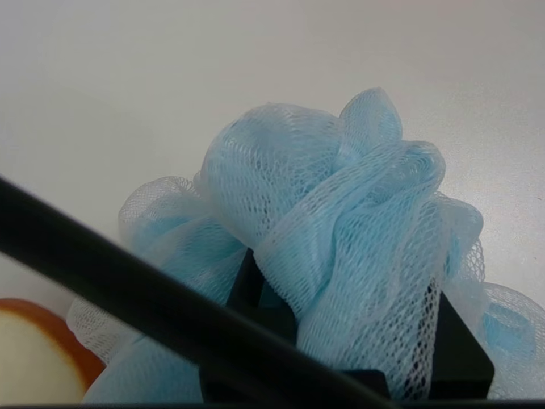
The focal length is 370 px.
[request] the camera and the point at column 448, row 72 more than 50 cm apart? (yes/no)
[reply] No.
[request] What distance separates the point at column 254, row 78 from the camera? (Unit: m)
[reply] Roughly 0.242 m.
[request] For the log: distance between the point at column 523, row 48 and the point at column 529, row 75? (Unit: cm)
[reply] Roughly 2.0 cm.
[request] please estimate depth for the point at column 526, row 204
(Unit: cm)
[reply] Roughly 21.5 cm.
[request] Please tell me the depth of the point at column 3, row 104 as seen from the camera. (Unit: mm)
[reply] Roughly 251 mm.
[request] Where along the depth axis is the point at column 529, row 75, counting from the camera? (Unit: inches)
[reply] Roughly 9.0 in.
